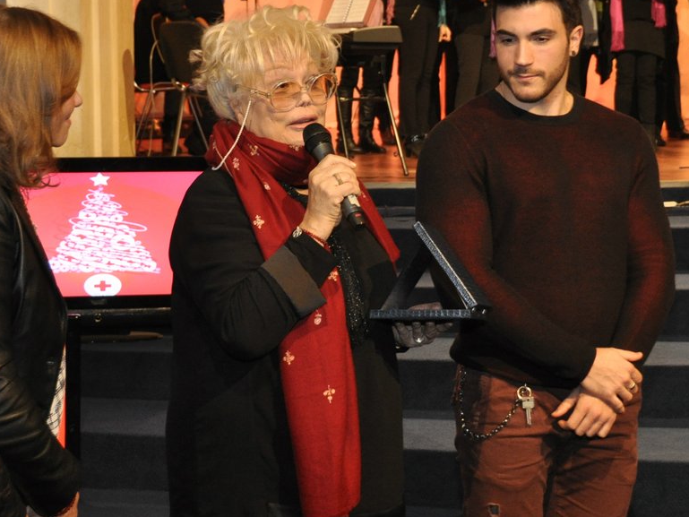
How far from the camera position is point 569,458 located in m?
2.70

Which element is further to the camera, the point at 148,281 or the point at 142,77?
the point at 142,77

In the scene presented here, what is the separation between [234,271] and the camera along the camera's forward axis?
2334 millimetres

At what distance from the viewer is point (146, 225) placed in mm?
4692

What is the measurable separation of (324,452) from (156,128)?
9.16 m

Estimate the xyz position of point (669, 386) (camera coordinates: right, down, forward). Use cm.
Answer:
(110, 43, 441)

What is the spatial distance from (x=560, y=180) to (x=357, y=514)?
2.58ft

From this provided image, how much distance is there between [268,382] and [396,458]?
290mm

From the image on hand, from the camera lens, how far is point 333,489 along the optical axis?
232 cm

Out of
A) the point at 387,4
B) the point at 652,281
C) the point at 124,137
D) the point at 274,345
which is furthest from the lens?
the point at 387,4

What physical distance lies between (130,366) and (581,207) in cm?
257

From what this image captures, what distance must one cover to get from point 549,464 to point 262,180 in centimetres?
86

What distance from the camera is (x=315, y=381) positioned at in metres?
2.35

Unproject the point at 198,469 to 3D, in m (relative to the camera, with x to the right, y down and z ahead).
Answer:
(-0.26, 0.38, 2.36)

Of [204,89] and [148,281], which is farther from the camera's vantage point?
[148,281]

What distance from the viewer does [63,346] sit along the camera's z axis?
2099 mm

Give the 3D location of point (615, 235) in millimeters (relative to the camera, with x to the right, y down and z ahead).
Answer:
(556, -48, 2672)

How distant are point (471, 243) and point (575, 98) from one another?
1.35ft

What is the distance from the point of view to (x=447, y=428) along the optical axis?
14.1ft

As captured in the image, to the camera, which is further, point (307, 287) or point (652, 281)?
point (652, 281)

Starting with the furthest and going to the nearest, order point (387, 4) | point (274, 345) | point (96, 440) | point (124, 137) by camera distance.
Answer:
point (387, 4)
point (124, 137)
point (96, 440)
point (274, 345)

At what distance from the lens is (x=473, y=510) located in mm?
2663

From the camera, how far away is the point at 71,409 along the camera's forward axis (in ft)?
9.54
